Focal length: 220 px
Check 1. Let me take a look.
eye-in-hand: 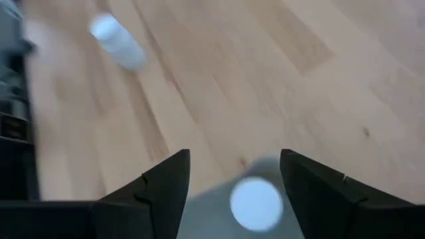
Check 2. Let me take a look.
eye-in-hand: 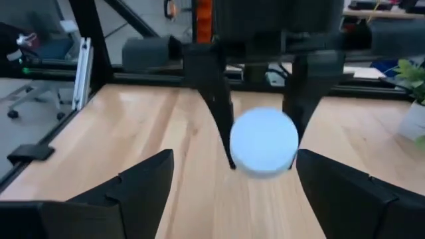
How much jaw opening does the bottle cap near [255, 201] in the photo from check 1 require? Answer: 3.9 cm
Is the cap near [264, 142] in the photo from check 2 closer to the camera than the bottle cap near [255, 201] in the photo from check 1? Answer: yes
